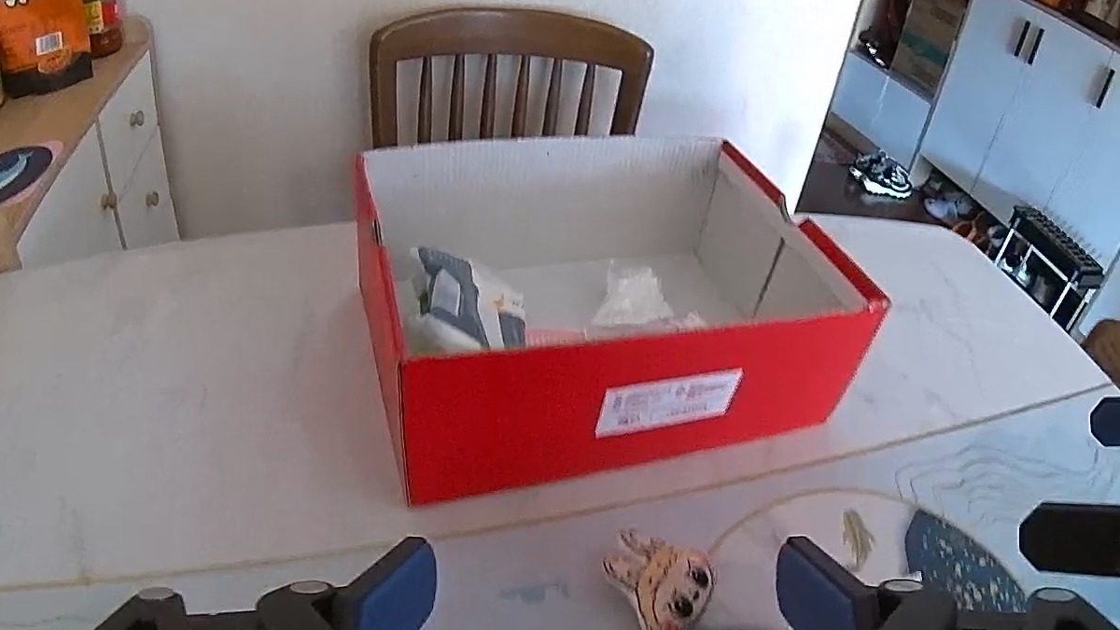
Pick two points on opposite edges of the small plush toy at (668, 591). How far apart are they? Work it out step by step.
Real span: about 5.1 cm
Edges: (611, 556), (701, 612)
Apparent span = sqrt((701 - 611)^2 + (612 - 556)^2) = 106 px
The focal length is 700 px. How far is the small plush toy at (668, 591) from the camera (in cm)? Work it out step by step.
Depth = focal length * real span / apparent span = 700 * 5.1 / 106 = 33.7 cm
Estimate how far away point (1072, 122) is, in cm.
181.3
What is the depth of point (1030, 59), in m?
1.91
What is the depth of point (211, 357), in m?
0.41
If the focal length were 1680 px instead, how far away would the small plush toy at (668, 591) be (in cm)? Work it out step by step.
Depth = focal length * real span / apparent span = 1680 * 5.1 / 106 = 80.8 cm
